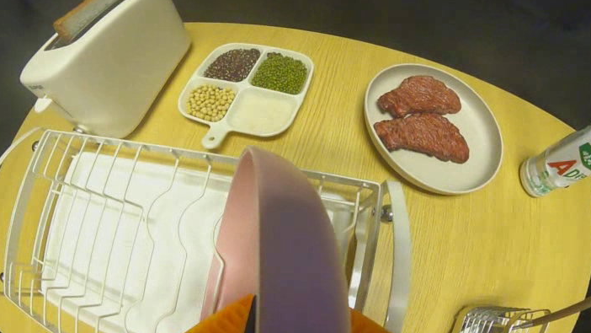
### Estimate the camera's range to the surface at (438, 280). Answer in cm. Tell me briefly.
25 cm, roughly.

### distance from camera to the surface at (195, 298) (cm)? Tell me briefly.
Somewhere near 23 cm.

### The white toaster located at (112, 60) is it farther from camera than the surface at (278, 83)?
no

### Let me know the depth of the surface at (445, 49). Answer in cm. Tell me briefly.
Roughly 41 cm.

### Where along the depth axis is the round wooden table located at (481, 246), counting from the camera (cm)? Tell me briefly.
Around 26 cm.

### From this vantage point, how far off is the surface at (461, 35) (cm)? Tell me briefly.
That's 37 cm.

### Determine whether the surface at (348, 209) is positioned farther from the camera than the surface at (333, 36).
no

